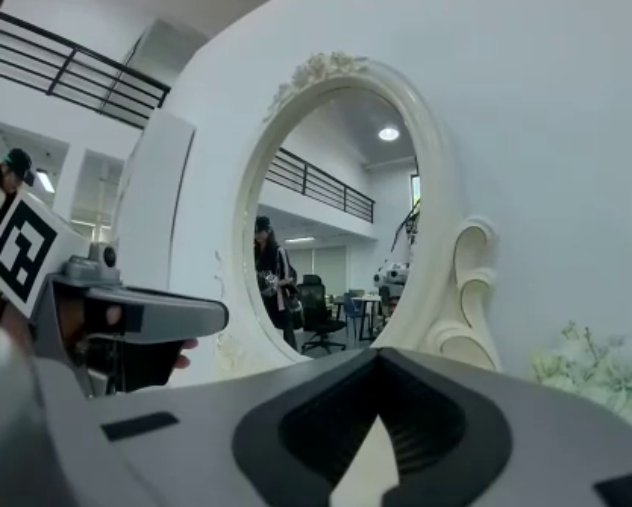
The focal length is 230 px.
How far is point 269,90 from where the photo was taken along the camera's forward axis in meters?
0.649

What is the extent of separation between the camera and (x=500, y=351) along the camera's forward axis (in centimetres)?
21.0

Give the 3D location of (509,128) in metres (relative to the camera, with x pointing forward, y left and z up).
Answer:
(0.220, -0.266, 0.179)

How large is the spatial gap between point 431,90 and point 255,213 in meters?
0.487

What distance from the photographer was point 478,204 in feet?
0.804

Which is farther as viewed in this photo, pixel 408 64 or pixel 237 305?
pixel 237 305

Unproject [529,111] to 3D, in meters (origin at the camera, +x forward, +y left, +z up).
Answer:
(0.200, -0.296, 0.206)

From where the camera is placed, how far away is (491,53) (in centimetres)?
23.2

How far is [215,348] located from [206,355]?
0.166 m

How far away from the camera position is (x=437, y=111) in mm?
292

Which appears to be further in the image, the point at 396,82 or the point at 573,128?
the point at 396,82

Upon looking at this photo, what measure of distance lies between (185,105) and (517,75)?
1.882m

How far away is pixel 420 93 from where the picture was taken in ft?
0.907

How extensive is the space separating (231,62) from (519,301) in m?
1.499

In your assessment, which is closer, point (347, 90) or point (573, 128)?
point (573, 128)

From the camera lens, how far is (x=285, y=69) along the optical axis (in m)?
0.610

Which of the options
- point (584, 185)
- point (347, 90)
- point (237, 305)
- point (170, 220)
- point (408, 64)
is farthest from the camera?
point (170, 220)

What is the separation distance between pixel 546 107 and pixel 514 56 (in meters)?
0.123

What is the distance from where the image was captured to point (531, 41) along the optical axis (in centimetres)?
18.4

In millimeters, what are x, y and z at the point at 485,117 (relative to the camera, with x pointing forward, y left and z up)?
(243, -242, 203)

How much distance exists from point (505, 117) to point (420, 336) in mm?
336

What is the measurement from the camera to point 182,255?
36.89 inches

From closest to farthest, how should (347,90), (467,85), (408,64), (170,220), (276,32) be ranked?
(467,85) < (408,64) < (347,90) < (276,32) < (170,220)
